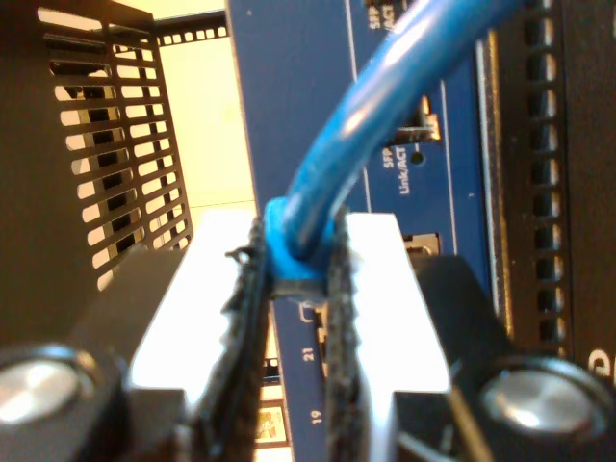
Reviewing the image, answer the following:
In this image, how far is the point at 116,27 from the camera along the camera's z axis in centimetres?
43.7

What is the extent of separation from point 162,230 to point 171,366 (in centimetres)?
41.8

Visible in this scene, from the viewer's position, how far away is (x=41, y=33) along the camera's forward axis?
12.85 inches

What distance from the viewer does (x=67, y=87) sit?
1.139 ft

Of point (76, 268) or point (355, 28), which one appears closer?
point (355, 28)

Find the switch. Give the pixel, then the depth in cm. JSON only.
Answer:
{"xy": [290, 97], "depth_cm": 10.9}

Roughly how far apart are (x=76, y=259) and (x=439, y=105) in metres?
0.280

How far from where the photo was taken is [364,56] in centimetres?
10.6

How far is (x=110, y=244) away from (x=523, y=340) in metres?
0.319

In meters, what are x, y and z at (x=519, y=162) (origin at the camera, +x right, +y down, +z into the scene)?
(0.034, -0.011, 0.098)

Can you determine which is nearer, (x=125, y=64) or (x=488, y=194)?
(x=488, y=194)

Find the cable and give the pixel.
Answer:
(386,115)

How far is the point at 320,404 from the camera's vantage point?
0.123m

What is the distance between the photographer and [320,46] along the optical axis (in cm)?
10.7

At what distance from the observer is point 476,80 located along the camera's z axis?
0.105m

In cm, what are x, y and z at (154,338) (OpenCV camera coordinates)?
(-1.9, 1.3, 7.0)

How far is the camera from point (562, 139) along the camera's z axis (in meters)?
0.097

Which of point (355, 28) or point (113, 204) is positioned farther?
point (113, 204)

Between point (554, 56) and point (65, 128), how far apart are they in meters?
0.305
